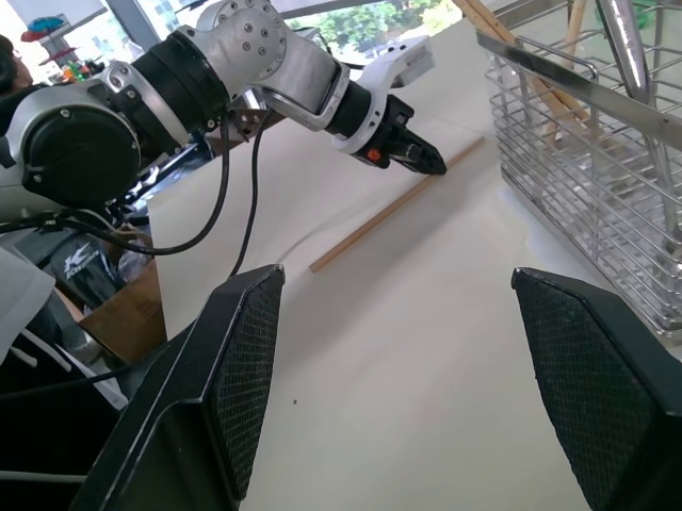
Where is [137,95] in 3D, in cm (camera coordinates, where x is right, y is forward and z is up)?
(-12.7, 26.8, 10.3)

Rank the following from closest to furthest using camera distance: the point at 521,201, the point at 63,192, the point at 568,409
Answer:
the point at 568,409, the point at 63,192, the point at 521,201

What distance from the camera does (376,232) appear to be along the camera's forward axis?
0.404 meters

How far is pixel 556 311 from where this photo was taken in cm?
8.0

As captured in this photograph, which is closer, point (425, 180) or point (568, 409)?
point (568, 409)

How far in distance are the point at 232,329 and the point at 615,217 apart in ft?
0.776

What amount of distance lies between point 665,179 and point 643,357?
0.160 meters

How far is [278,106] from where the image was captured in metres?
0.338

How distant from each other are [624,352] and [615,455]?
0.016 metres

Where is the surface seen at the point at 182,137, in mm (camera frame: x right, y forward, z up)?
(-105, 290, 81)

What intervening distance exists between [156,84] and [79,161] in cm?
7.0

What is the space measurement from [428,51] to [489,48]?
0.447ft

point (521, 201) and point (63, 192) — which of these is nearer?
point (63, 192)

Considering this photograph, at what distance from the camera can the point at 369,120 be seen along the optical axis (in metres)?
0.355

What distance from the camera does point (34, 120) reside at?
0.232 metres

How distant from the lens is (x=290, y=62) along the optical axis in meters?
0.316

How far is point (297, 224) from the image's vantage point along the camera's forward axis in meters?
0.463

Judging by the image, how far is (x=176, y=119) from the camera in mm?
282

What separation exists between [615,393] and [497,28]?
0.262 m

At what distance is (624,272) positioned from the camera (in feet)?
0.838

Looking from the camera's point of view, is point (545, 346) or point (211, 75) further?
point (211, 75)

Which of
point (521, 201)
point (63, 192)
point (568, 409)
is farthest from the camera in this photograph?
point (521, 201)

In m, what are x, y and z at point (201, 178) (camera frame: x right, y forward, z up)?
(-0.217, 0.684, 0.124)
